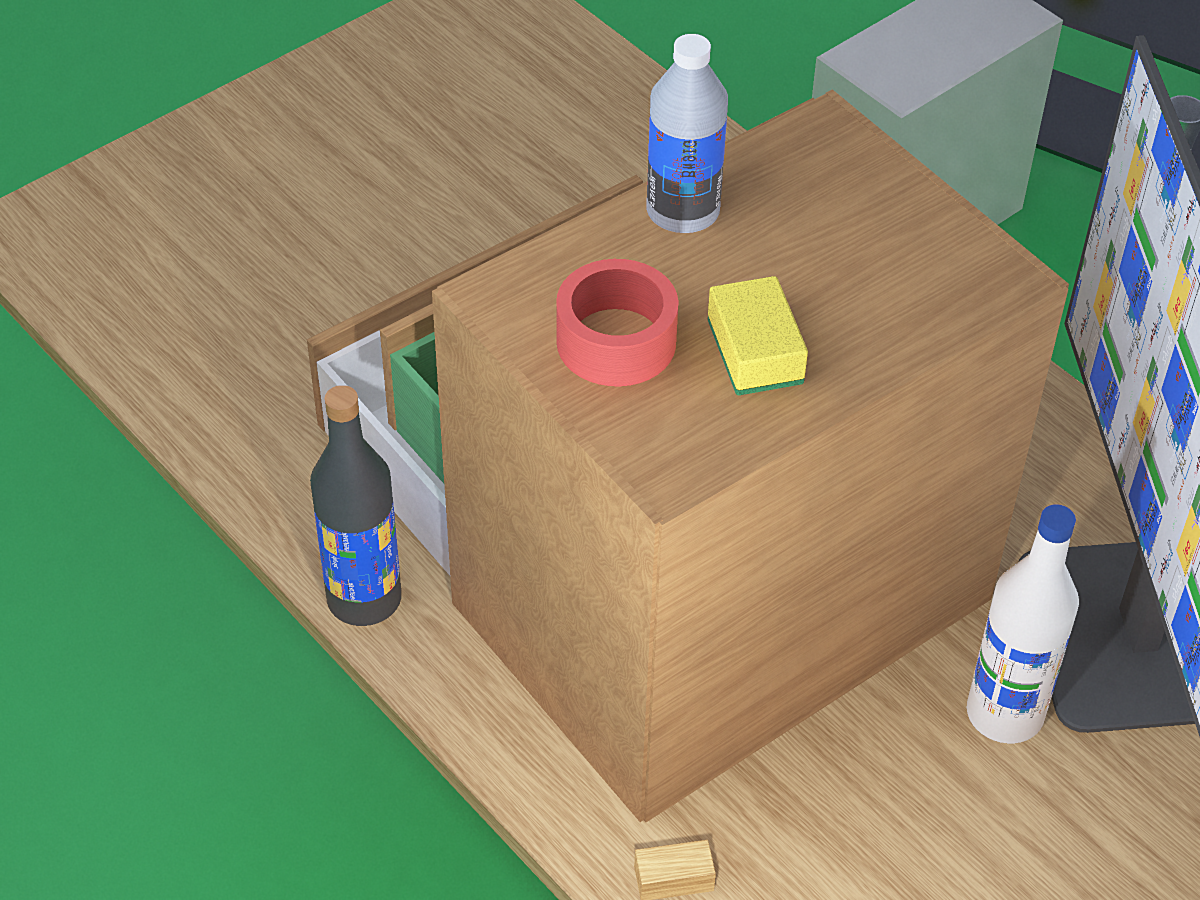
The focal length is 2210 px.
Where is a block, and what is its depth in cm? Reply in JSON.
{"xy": [674, 870], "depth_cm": 200.1}
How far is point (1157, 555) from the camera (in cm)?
206.4
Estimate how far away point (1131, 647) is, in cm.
219.4
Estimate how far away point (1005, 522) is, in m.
2.14
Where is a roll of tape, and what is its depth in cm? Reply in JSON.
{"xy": [614, 350], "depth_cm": 178.9}
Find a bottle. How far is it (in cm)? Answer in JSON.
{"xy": [355, 519], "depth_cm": 208.2}
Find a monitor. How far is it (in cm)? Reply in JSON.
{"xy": [1140, 424], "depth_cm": 208.7}
